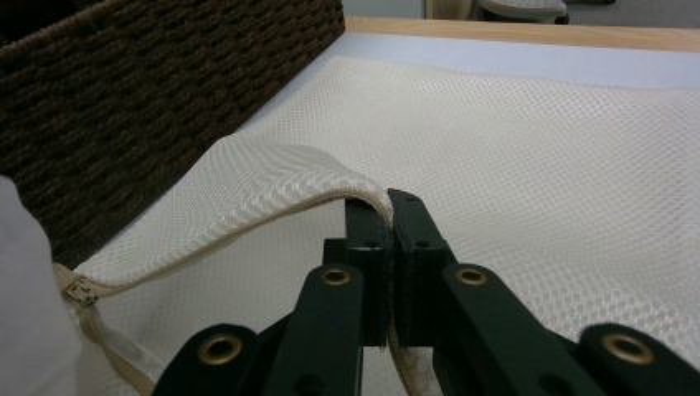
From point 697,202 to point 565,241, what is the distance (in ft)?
0.234

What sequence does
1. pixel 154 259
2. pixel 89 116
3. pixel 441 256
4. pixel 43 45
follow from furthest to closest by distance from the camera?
pixel 89 116 > pixel 43 45 > pixel 154 259 > pixel 441 256

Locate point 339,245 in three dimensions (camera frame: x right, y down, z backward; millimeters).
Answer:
(-3, 12, -93)

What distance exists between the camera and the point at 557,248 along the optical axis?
0.592 ft

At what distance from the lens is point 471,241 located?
19.1cm

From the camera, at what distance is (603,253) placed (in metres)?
0.174

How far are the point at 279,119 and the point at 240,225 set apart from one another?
21.0 centimetres

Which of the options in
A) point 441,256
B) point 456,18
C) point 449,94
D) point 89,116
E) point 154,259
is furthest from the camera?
point 456,18

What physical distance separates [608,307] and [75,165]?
0.287 metres

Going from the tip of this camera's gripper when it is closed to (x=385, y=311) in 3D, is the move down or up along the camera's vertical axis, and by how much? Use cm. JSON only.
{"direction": "down", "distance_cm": 2.0}

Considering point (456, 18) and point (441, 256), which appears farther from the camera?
point (456, 18)

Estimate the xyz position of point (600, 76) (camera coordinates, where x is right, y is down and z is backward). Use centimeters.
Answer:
(19.7, -9.5, -27.9)

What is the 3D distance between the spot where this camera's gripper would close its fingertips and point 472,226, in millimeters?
105

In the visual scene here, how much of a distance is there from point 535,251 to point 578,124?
4.24 inches

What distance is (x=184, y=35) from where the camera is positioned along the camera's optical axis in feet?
0.817

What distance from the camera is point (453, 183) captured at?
22.3 cm

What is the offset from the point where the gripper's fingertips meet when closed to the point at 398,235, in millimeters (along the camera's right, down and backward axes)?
(3, 3, 25)

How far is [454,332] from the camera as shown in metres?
0.064

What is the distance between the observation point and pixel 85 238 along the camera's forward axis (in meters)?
0.229

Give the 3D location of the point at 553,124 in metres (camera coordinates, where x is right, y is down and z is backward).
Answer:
(0.137, -0.049, -0.238)

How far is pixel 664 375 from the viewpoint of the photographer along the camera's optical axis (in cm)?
5.0

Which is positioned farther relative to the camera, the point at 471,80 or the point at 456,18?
the point at 456,18

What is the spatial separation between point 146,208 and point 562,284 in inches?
10.38

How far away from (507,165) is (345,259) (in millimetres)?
175

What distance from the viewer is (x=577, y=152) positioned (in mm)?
221

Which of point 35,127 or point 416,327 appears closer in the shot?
point 416,327

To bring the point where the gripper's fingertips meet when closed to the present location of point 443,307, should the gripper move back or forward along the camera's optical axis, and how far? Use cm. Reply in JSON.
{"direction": "back", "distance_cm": 4.2}
